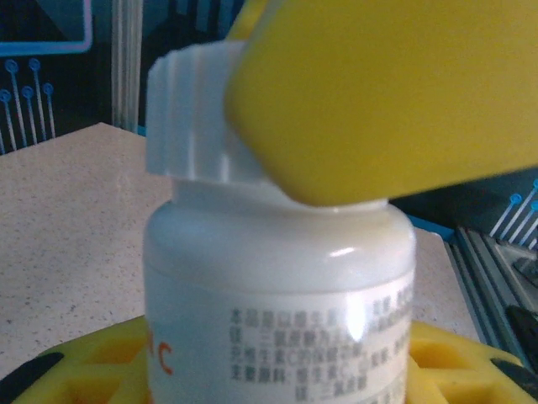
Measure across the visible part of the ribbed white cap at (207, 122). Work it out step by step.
Physical size ≈ 1.8 cm
Endpoints: (207, 45), (207, 180)
Size in the image = 180 − 45 = 135 px
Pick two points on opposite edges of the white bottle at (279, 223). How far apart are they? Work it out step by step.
Physical size ≈ 4.4 cm
Endpoints: (148, 223), (408, 223)
Size in the image = 408 − 148 = 260 px
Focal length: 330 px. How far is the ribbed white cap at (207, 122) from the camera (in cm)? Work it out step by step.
Distance = focal length × physical size / size in the image = 330 × 1.8 / 135 = 4.4 cm
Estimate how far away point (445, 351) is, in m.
0.067
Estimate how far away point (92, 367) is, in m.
0.061
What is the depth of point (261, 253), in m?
0.045
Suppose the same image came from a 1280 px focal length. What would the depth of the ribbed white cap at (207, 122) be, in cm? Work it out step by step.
Distance = focal length × physical size / size in the image = 1280 × 1.8 / 135 = 17.1 cm
